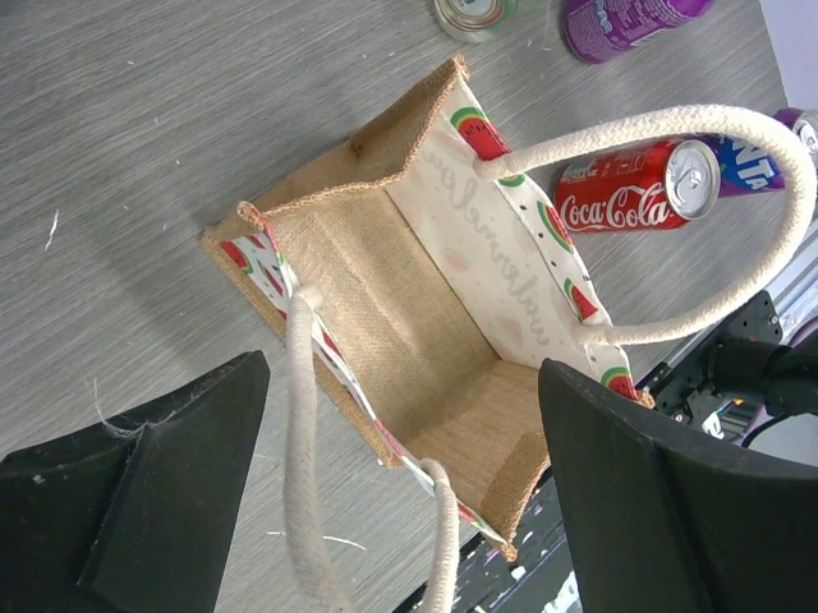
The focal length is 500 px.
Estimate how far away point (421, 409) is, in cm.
39.5
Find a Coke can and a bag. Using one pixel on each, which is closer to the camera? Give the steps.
Coke can: at (657, 185), depth: about 33.5 cm
Bag: at (444, 264), depth: about 38.4 cm
Compare the depths: 33.5 < 38.4
Answer: Coke can
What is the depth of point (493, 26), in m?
0.349
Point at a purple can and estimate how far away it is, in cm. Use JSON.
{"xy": [603, 28], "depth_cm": 38.7}
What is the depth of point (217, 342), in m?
0.336
